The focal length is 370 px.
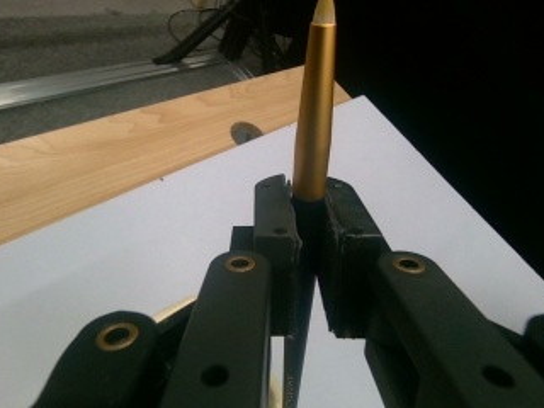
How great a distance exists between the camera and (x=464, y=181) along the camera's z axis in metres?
0.725

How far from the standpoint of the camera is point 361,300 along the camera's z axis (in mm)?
83

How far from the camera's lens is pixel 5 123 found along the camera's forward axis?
1.042 meters

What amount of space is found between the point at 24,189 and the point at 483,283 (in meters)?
0.534

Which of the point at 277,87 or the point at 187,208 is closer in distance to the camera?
the point at 187,208

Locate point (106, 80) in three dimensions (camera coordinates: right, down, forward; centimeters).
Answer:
(-58.0, -43.2, 126.5)

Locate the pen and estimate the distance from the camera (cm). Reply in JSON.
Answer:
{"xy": [315, 109], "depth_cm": 8.9}

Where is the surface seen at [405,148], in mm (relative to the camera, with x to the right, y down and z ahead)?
(208, -87, 579)

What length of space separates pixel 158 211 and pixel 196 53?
4.608ft

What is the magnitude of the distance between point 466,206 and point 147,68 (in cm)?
123.8

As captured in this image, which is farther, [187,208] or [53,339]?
[187,208]

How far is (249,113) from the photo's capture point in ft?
1.621

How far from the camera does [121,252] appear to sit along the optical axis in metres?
0.299

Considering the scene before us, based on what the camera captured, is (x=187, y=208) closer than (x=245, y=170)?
Yes

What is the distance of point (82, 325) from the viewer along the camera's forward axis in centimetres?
25.9

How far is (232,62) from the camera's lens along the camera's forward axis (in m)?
1.630

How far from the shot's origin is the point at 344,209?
90mm

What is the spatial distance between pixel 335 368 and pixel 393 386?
28.5 centimetres
